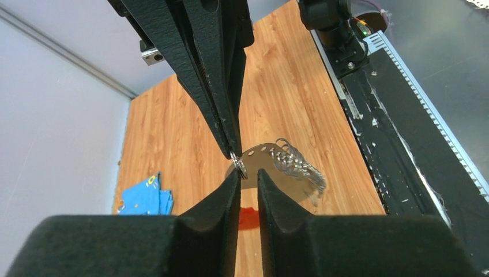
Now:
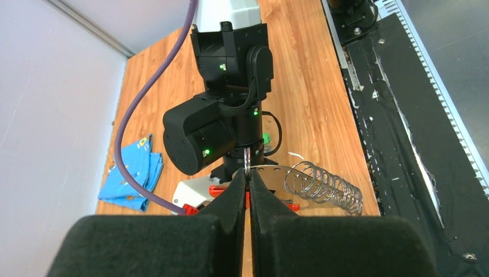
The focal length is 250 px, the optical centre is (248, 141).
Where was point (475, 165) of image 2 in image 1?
[477, 182]
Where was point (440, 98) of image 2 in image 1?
[435, 122]
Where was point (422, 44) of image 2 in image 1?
[411, 74]
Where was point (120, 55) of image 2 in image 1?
[123, 97]
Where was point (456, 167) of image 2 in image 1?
[461, 185]
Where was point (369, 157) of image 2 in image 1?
[377, 181]
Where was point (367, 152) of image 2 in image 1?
[374, 177]
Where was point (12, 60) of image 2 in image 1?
[25, 110]
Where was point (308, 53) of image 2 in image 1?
[307, 87]
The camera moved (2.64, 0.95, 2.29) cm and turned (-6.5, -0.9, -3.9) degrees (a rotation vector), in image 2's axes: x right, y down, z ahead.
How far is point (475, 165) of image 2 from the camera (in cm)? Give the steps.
Same point in image 1: (477, 182)
Lens distortion: small
Corrected for the turn = (477, 182) rotated by (6.5, 0.9, 3.9) degrees = (478, 169)
Parallax in y = 169 - 165 = 4 px, too small to triangulate
Estimated depth ≈ 31.7 cm
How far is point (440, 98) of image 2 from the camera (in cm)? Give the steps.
Same point in image 1: (435, 122)
Lens distortion: small
Corrected for the turn = (435, 122) rotated by (6.5, 0.9, 3.9) degrees = (445, 106)
Parallax in y = 106 - 98 = 8 px, too small to triangulate
Estimated depth ≈ 36.5 cm
